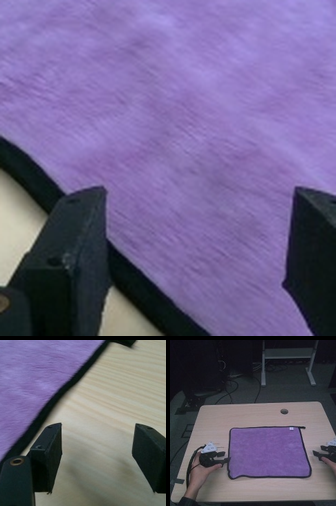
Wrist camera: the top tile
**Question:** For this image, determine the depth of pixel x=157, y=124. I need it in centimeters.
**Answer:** Roughly 19.1 cm from the viewpoint.

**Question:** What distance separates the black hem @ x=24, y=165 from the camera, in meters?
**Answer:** Close to 0.171 m.

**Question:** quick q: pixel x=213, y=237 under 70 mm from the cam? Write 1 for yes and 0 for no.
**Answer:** 0

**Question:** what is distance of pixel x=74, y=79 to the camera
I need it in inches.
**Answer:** About 7.9 in from the camera.

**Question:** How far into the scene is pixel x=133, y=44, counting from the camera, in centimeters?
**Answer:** Roughly 21.7 cm from the viewpoint.

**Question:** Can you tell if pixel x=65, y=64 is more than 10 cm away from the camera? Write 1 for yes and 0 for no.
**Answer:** 1

